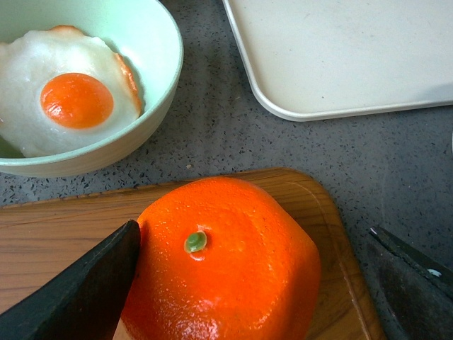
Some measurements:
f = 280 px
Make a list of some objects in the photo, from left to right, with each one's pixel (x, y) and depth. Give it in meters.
brown wooden tray: [39, 240], 0.136 m
fried egg: [62, 88], 0.154 m
light green bowl: [148, 37], 0.174 m
orange fruit: [219, 258], 0.090 m
white tray: [304, 60], 0.233 m

